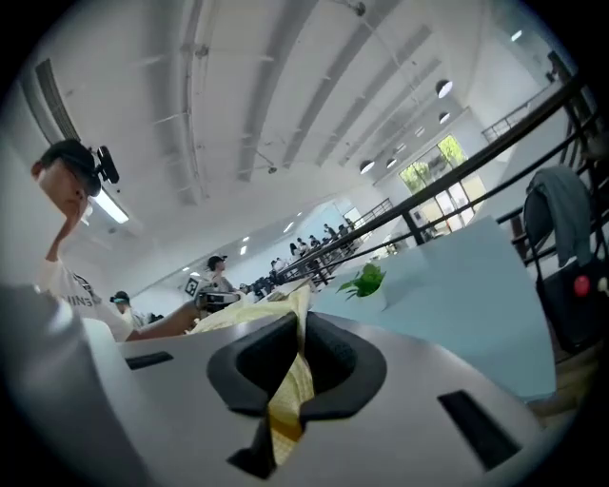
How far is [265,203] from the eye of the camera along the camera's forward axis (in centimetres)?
383.9

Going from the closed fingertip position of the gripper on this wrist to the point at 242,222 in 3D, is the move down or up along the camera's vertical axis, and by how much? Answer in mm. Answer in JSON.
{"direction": "up", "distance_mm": 513}

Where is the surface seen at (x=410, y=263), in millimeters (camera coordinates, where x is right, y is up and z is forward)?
(626, -134, 706)

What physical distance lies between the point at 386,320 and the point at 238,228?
11.356ft

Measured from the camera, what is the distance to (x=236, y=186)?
3582mm

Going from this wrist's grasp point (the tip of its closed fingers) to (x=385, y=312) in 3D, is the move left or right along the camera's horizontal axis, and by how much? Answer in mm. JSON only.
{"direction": "right", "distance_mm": 342}

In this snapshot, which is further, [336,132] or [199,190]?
[336,132]

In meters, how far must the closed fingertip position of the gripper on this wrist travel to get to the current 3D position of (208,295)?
0.427

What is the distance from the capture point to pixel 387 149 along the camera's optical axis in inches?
214.85

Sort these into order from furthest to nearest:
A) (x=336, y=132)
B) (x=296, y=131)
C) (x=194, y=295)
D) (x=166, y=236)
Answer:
(x=336, y=132)
(x=296, y=131)
(x=166, y=236)
(x=194, y=295)

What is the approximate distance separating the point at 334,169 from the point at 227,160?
4406 mm

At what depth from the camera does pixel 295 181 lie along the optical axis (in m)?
4.550

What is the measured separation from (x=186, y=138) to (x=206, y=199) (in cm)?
179.4

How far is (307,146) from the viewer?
163.42 inches

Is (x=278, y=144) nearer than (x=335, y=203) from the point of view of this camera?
Yes

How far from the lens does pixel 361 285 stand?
538mm

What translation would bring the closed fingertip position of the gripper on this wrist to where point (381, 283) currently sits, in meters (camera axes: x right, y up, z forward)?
(0.318, -0.117, 0.403)

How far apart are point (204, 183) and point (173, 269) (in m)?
1.925

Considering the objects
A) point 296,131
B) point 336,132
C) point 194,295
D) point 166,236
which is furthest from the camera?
point 336,132

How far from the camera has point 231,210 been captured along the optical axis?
3.366m

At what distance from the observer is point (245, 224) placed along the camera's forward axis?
11.283 ft

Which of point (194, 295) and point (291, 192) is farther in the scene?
point (291, 192)

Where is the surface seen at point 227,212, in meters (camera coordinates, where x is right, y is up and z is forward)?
(-1.817, 0.695, 3.305)

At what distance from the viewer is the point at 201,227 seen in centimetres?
291.9

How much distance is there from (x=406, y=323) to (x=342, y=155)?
6.485m

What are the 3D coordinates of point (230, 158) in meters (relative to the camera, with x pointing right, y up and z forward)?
(-1.592, 1.857, 2.801)

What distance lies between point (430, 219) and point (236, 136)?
902.3 centimetres
